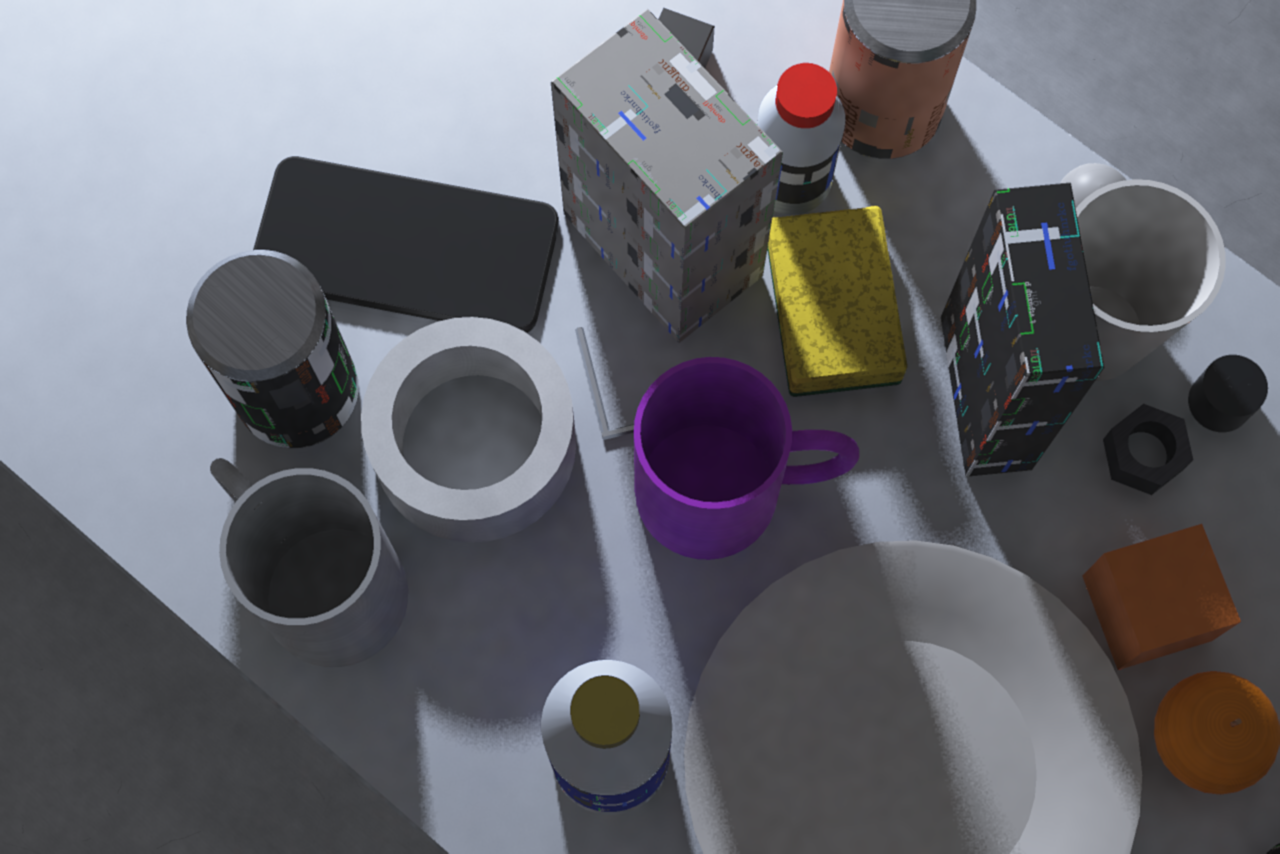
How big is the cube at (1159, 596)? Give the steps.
Real span ≈ 6.6 cm
Opposite edges: (1099, 619), (1221, 573)
Span in the image = √((1221 - 1099)² + (619 - 573)²) = 130 px
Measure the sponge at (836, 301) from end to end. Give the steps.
Real span ≈ 9.7 cm
Opposite edges: (823, 212), (849, 390)
Span in the image = √((849 - 823)² + (390 - 212)²) = 180 px
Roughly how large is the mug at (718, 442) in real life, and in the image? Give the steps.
Real span ≈ 9.0 cm
Opposite edges: (666, 372), (772, 513)
Span in the image = √((772 - 666)² + (513 - 372)²) = 176 px
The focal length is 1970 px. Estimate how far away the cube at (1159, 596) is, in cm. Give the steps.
Distance from the camera = focal length · real span / span in the image = 1970 · 6.6 / 130 = 100.0 cm
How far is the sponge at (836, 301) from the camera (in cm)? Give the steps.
Distance from the camera = focal length · real span / span in the image = 1970 · 9.7 / 180 = 106.2 cm
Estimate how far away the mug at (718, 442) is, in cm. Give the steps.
Distance from the camera = focal length · real span / span in the image = 1970 · 9.0 / 176 = 100.7 cm
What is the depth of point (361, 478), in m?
1.031
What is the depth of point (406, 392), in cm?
101.3
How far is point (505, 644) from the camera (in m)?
1.006
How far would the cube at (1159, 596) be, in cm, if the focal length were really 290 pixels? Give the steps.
Distance from the camera = focal length · real span / span in the image = 290 · 6.6 / 130 = 14.7 cm
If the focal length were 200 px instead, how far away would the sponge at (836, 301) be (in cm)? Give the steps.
Distance from the camera = focal length · real span / span in the image = 200 · 9.7 / 180 = 10.8 cm
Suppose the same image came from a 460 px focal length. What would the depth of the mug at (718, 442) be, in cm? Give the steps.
Distance from the camera = focal length · real span / span in the image = 460 · 9.0 / 176 = 23.5 cm
